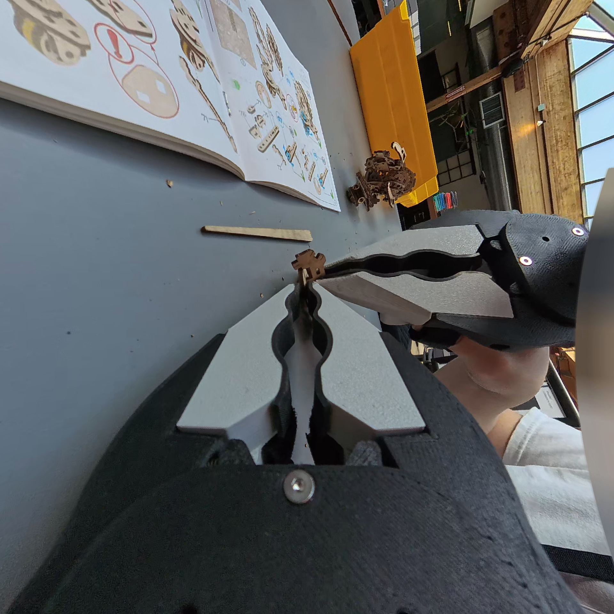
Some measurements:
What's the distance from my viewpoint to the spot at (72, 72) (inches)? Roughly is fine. 3 inches
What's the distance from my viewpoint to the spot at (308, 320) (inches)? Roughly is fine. 7 inches
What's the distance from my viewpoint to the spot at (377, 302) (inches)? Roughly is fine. 6 inches
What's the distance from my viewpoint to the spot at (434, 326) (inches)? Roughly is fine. 5 inches
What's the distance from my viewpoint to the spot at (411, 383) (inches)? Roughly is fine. 3 inches
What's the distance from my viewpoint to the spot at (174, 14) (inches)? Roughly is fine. 4 inches
